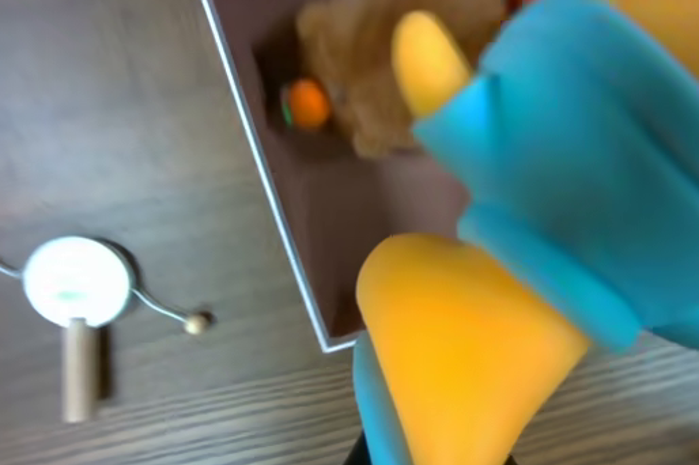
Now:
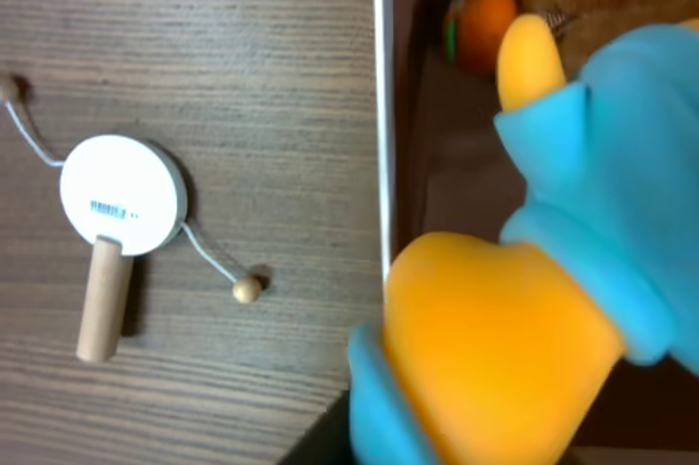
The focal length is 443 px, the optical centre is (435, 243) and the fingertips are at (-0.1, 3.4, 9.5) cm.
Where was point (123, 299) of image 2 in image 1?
[96, 366]
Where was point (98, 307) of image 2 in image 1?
[78, 373]
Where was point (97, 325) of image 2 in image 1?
[79, 389]
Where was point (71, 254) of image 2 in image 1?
[42, 345]
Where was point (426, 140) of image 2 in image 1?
[292, 179]
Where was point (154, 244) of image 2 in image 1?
[114, 311]
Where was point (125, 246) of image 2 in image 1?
[88, 320]
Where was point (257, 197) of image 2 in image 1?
[185, 255]
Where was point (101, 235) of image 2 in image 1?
[70, 318]
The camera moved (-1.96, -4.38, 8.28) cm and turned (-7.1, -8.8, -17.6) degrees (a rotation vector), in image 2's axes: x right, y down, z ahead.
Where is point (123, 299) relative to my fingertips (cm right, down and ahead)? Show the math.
Same point in image 1: (96, 366)
Lens distortion: small
Corrected for the turn = (96, 366) rotated by (7.1, 8.8, 17.6) degrees = (185, 214)
Shift in y = 214 - 299 = -85 px
Pixels from centre = 214 - 243 = -29 px
Depth = (focal length * move down - pixels from centre * move ahead) / shift = (443 * (-4.38) - (-29) * 8.28) / (-85) = (-1940.34 - (-240.12)) / (-85) = -1700.22 / (-85) = 20.0 cm
Right of the camera ~ -14.3 cm
Down from the camera ~ 2.6 cm
From the fingertips = (right, down, depth) - fingertips = (-14.3, 2.6, 20.0) - (-0.1, 3.4, 9.5) = (-14.2, -0.8, 10.5) cm
Would the fingertips close on that exact spot? no
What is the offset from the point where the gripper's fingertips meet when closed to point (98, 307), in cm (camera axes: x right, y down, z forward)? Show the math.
Same point in image 1: (78, 373)
Lens distortion: small
Corrected for the turn = (78, 373) rotated by (7.1, 8.8, 17.6) degrees = (170, 216)
Shift in y = 216 - 307 = -91 px
Pixels from centre = 216 - 243 = -27 px
Depth = (focal length * move down - pixels from centre * move ahead) / shift = (443 * (-4.38) - (-27) * 8.28) / (-91) = (-1940.34 - (-223.56)) / (-91) = -1716.78 / (-91) = 18.9 cm
Right of the camera ~ -14.6 cm
Down from the camera ~ 2.8 cm
From the fingertips = (right, down, depth) - fingertips = (-14.6, 2.8, 18.9) - (-0.1, 3.4, 9.5) = (-14.5, -0.6, 9.4) cm
Would the fingertips close on that exact spot? no
